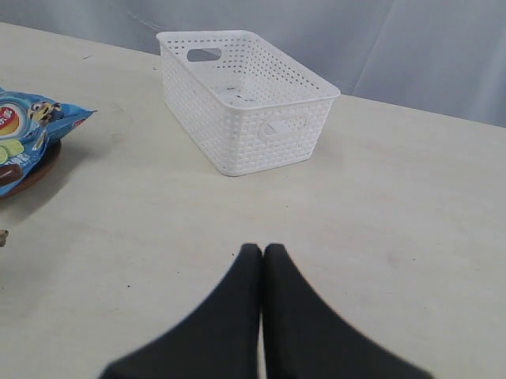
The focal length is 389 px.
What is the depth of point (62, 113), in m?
0.374
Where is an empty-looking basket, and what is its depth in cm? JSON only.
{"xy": [237, 130], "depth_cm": 38.4}
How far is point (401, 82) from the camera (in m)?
1.006
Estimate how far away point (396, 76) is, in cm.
99.9
